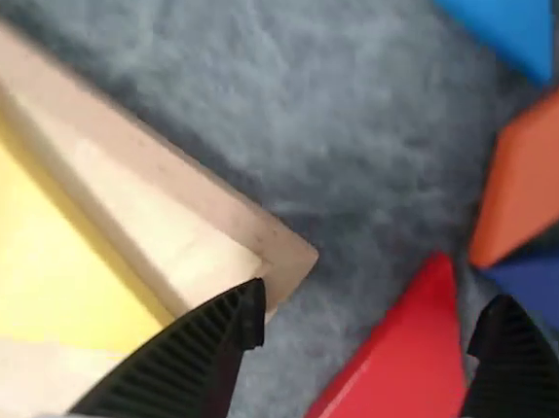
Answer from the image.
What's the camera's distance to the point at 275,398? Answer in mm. Somewhere near 137mm.
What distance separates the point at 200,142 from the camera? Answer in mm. Somewhere near 115mm.
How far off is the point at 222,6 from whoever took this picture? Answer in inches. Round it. Approximately 4in.
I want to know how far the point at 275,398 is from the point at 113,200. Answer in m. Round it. About 0.08m, straight-line.
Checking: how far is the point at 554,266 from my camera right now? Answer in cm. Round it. Depth: 11cm.
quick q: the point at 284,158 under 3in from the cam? No.
